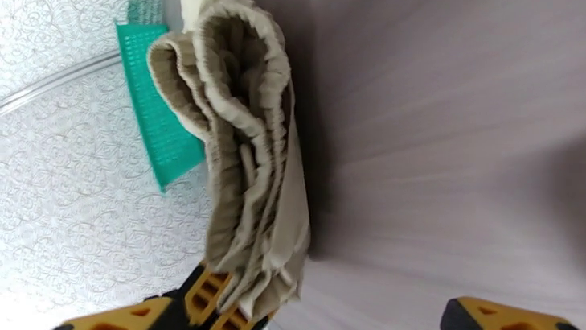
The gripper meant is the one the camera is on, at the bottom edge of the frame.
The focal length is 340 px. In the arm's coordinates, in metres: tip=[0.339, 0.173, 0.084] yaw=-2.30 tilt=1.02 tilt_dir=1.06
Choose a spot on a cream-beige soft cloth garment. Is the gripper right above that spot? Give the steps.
Cream-beige soft cloth garment: at (219, 72)
Spot straight below the gripper: (479, 220)
Offset right in the picture ≈ -0.126 m
Offset up in the picture ≈ 0.026 m
Picture right, in the arm's axes = (cos(yaw), sin(yaw)) = (cos(-2.30), sin(-2.30)) = (-0.666, -0.746)
Picture up, in the arm's axes = (-sin(yaw), cos(yaw)) = (0.746, -0.666)
Move = offset right × picture right + offset up × picture up = -0.126 × (-0.666, -0.746) + 0.026 × (0.746, -0.666) = (0.103, 0.077) m
Goal = tip + move = (0.339, 0.173) + (0.103, 0.077) = (0.442, 0.250) m
Distance to move = √(0.103² + 0.077²) = 0.129 m
Lined up (within 0.02 m)? 0.129 ≥ 0.02, so no
